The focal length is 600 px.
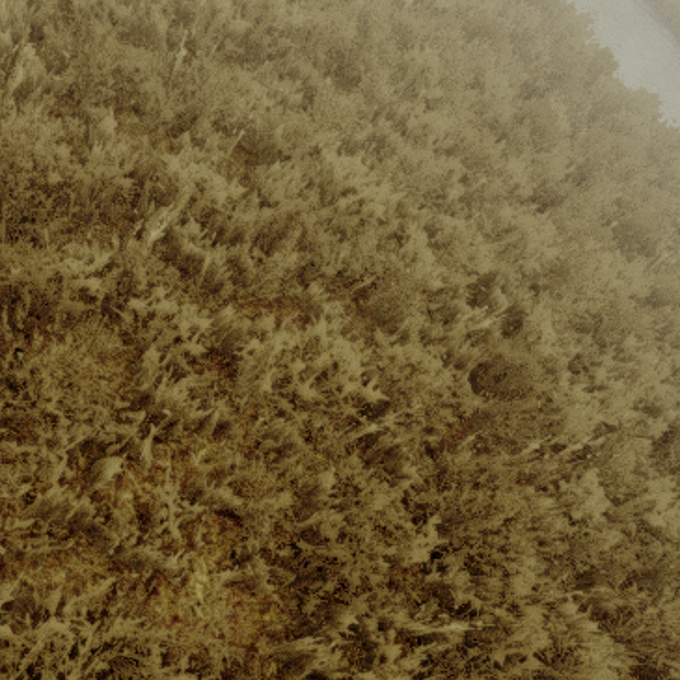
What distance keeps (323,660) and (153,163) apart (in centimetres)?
312

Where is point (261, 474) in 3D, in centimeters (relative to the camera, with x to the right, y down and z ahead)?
(-46, 76, 330)

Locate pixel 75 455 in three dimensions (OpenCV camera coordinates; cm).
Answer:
(-138, 60, 290)

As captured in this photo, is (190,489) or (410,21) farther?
(410,21)

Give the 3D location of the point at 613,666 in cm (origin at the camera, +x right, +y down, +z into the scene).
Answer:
(178, 219, 422)

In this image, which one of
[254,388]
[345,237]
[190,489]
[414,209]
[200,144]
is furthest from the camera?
[414,209]

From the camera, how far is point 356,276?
4.80m

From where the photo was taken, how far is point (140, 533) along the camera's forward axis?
3003 mm

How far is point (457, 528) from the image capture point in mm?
4071

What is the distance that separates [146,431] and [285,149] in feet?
8.72

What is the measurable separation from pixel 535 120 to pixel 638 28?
11.3 meters

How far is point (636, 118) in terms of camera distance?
32.3 feet

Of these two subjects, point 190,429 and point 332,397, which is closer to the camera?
point 190,429

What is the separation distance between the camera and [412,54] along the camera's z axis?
6528 millimetres

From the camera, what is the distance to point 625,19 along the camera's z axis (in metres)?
16.8

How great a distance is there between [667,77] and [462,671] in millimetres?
16768

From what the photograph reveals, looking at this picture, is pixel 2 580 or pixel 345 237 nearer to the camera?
pixel 2 580

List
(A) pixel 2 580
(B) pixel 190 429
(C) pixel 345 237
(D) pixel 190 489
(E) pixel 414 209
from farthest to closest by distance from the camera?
(E) pixel 414 209 → (C) pixel 345 237 → (B) pixel 190 429 → (D) pixel 190 489 → (A) pixel 2 580

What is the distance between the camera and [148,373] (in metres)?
3.08

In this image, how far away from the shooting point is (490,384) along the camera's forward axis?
5.10 metres

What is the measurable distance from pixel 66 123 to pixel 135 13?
1.40m

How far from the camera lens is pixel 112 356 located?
3.40 meters

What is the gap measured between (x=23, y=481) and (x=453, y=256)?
13.4ft
